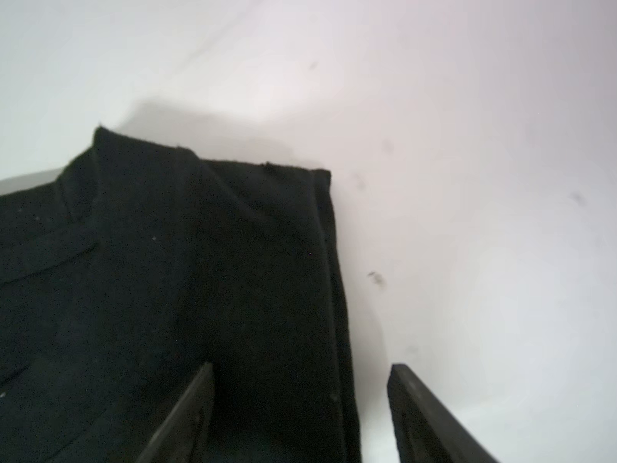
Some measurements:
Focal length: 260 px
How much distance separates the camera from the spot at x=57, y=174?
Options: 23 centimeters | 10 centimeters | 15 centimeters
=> 10 centimeters
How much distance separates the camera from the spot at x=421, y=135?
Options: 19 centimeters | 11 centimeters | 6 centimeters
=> 11 centimeters
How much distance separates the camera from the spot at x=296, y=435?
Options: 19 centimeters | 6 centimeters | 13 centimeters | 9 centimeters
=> 9 centimeters
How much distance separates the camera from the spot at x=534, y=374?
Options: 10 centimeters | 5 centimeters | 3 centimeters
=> 10 centimeters
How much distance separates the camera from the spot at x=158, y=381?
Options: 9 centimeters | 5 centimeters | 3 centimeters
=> 9 centimeters
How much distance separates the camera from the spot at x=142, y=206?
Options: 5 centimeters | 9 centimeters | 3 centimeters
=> 9 centimeters
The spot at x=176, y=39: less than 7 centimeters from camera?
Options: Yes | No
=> No
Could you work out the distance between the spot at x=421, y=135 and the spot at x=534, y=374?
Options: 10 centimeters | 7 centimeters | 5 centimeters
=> 10 centimeters
